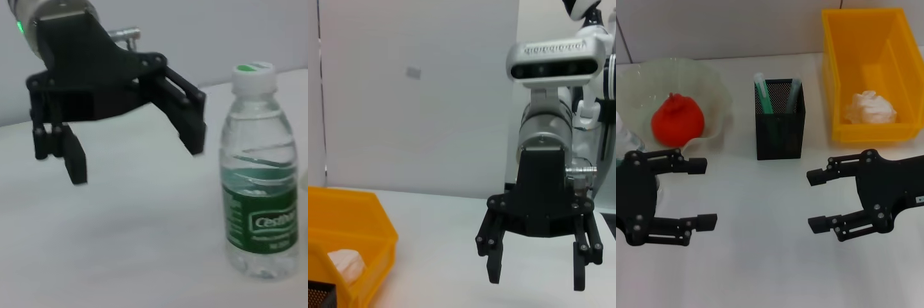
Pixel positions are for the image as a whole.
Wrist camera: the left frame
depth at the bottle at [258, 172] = 39.4 centimeters
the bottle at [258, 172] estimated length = 17.9 centimeters
